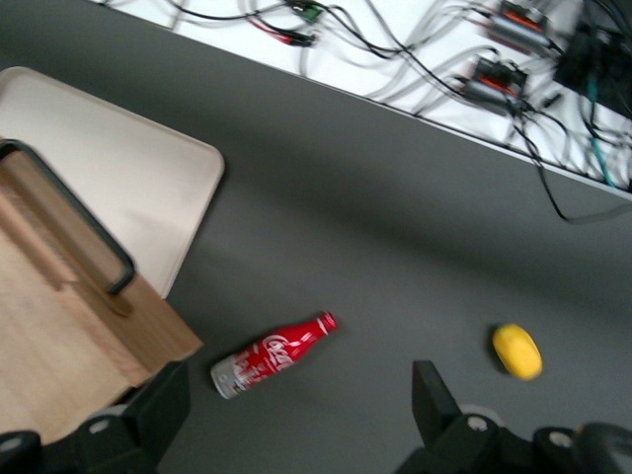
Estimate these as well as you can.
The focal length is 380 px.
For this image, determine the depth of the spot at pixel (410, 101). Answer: 622 millimeters.
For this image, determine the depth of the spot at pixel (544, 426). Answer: 589 millimeters.
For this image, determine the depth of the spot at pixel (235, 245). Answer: 596 millimeters.
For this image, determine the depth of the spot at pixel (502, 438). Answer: 91 millimeters.
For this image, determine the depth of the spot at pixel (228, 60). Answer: 617 millimeters.
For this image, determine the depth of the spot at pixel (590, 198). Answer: 618 millimeters.
